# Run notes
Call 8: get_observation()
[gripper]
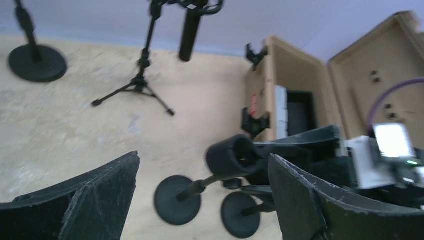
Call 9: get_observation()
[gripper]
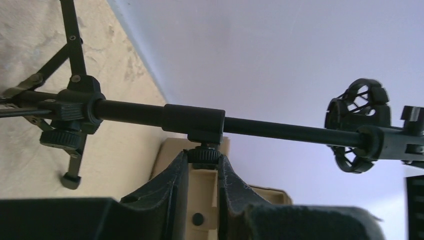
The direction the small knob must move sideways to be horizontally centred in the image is right.
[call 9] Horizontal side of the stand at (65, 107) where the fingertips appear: right
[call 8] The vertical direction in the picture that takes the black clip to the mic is up.
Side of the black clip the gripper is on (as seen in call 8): left
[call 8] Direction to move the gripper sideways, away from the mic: right.
